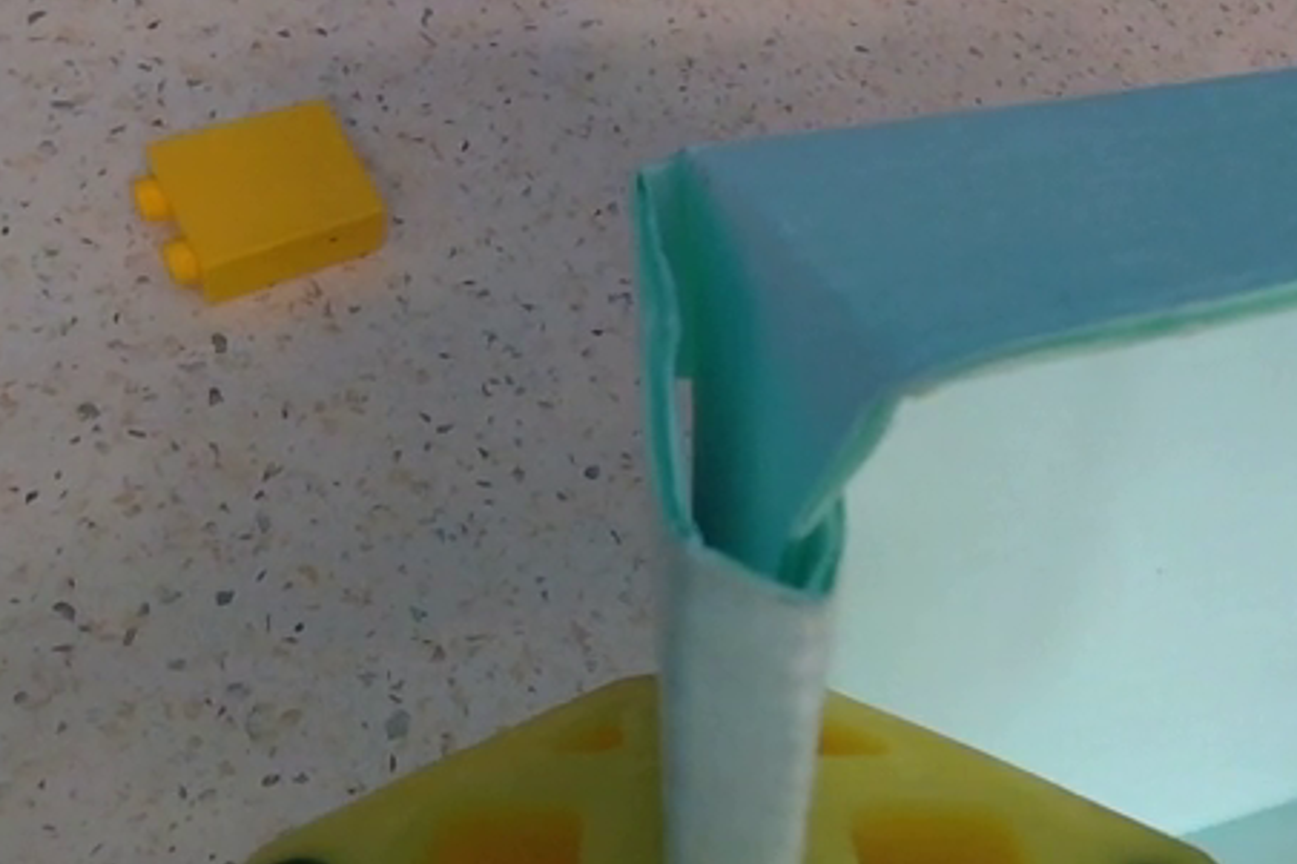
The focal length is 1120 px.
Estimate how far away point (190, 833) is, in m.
0.183
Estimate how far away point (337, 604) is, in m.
0.208
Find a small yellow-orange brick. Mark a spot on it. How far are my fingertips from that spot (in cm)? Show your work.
Where the fingertips would meet: at (723, 745), depth ≈ 9.3 cm
Small yellow-orange brick: at (265, 199), depth ≈ 22.6 cm
Forward = object depth − fingertip depth = 22.6 − 9.3 = 13.3 cm
Right of the fingertips ≈ -9.1 cm
Down from the fingertips ≈ -6.2 cm
Distance = √(forward² + right² + down²) = √(13.3² + (-9.1)² + (-6.2)²) = 17.3 cm
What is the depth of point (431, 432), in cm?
23.0
